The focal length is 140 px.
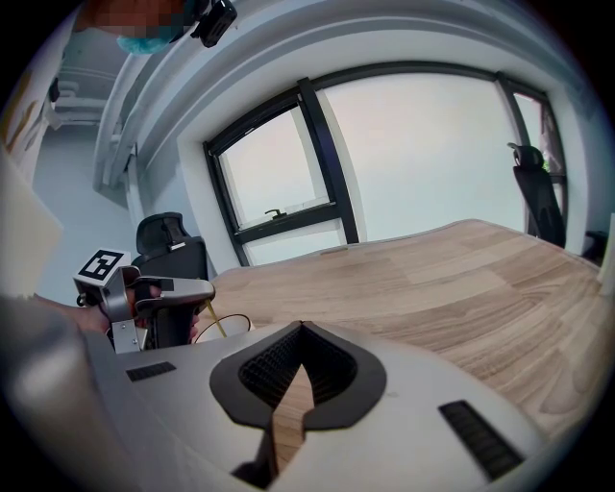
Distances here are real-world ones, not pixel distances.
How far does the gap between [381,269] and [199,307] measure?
1.278 ft

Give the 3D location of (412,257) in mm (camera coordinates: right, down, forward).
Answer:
(290, 25, 346)

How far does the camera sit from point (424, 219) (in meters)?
0.765

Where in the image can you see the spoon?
(214, 318)

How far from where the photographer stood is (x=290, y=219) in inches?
37.96

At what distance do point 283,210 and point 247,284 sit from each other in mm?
634

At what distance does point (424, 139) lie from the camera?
609mm

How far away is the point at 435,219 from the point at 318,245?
0.802 m

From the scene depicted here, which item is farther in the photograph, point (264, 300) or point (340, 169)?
point (340, 169)

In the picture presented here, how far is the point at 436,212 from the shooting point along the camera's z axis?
28.57 inches

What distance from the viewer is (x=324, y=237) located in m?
0.972

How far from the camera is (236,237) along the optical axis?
3.623ft

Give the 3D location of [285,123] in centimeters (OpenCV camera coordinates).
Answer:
(-13.7, -83.3, 79.5)

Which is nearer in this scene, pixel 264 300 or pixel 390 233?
pixel 264 300

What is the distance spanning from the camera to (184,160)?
744 mm

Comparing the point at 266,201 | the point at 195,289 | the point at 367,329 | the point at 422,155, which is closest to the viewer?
the point at 195,289

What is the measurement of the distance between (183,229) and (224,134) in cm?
79.4

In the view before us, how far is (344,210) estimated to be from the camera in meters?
0.808
